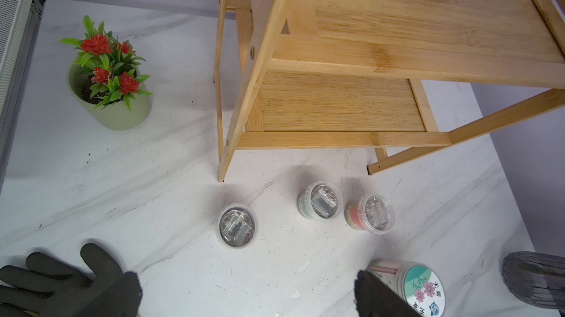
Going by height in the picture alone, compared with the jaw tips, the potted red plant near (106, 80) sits higher.
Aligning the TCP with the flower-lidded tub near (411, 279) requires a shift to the right.
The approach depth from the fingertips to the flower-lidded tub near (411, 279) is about 0.174 metres.
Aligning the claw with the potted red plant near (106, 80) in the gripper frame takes 0.205 metres left and 0.041 metres up.
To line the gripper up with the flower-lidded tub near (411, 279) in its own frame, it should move 0.261 metres right and 0.235 metres down.
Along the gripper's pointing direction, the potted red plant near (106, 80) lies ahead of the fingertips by 0.266 metres.
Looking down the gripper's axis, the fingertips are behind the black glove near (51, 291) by 0.138 metres.
